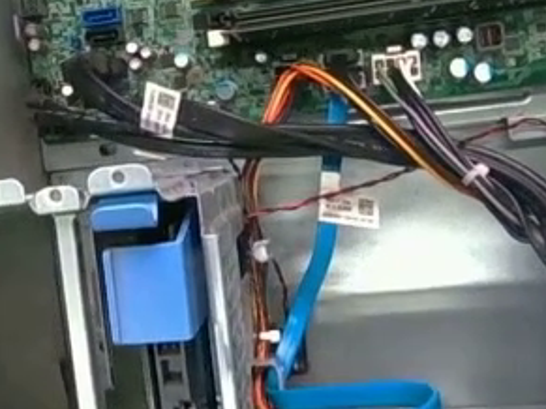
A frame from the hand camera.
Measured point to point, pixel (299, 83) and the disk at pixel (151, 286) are 135mm apart.
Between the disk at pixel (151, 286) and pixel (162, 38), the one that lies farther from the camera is pixel (162, 38).
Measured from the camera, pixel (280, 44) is 321mm away.
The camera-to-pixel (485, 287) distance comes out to 349mm.
